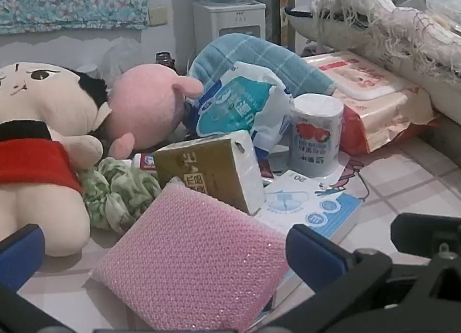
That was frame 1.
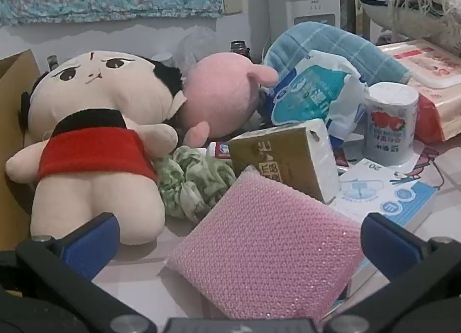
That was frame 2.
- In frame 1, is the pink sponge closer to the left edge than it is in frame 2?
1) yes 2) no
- 1) yes
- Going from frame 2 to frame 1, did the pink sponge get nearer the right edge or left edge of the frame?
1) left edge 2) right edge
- 1) left edge
